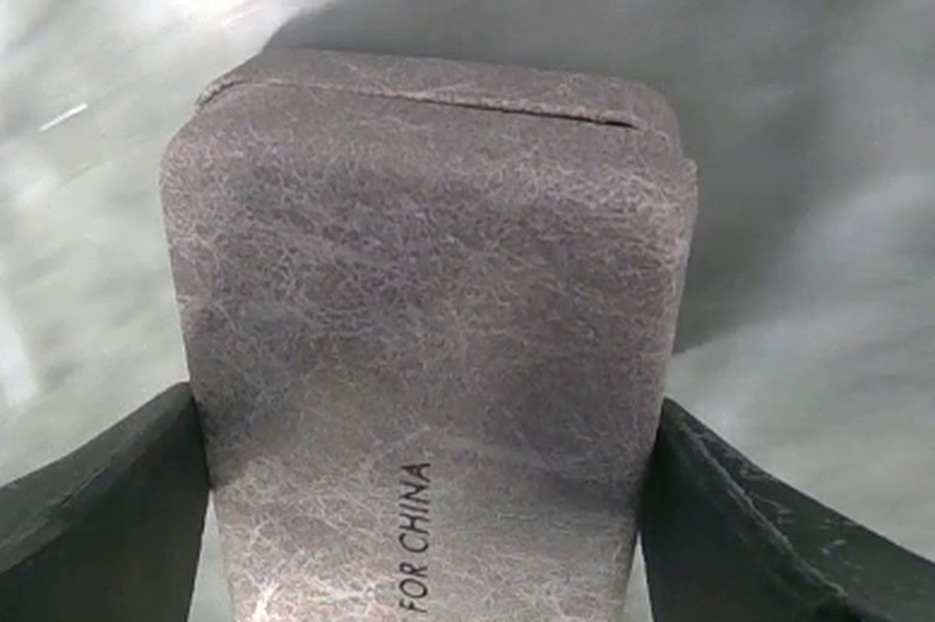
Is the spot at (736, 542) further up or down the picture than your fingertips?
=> down
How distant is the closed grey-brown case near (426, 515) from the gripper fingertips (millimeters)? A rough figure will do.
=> 20 millimeters
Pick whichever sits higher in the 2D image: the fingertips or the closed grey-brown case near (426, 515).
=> the fingertips
